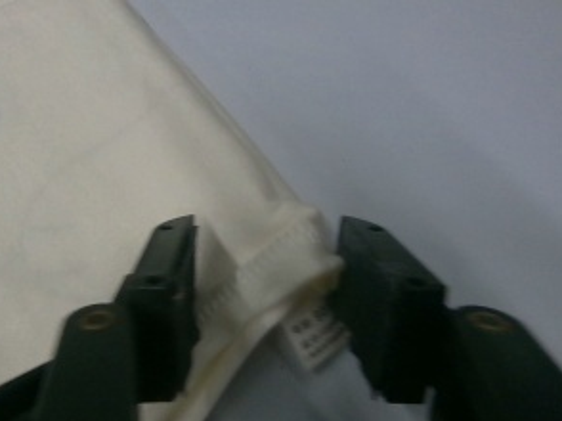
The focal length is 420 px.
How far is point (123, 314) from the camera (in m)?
0.069
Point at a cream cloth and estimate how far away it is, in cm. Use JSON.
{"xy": [23, 136], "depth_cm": 13.4}
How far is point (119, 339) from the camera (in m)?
0.064
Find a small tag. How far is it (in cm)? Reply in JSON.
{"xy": [316, 333], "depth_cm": 8.5}
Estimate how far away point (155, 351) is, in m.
0.072
